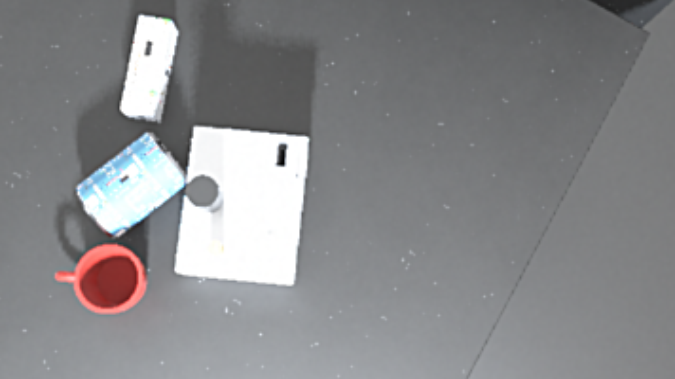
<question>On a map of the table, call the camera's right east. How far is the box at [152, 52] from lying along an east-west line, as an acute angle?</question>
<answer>about 81 deg</answer>
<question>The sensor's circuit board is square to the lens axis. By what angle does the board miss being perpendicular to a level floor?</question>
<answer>about 83 deg</answer>
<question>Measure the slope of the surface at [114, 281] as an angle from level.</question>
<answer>about 0 deg</answer>
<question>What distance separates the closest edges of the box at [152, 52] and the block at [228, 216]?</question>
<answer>about 0.054 metres</answer>
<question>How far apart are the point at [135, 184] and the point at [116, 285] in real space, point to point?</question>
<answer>about 0.133 metres</answer>
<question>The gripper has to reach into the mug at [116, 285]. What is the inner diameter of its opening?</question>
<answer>about 0.066 metres</answer>
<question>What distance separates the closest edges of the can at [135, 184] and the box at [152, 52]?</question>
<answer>about 0.021 metres</answer>
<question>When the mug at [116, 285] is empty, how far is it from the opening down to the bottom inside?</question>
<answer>about 0.066 metres</answer>
